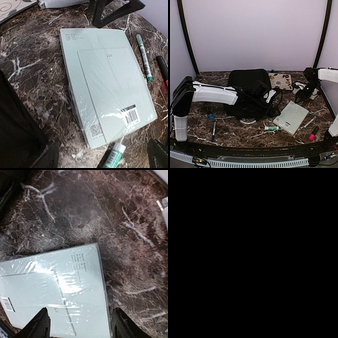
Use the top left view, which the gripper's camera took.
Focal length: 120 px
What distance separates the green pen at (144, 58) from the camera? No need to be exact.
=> 28 centimetres.
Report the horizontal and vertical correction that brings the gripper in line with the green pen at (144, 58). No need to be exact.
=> Right: 10 centimetres, up: 3 centimetres.
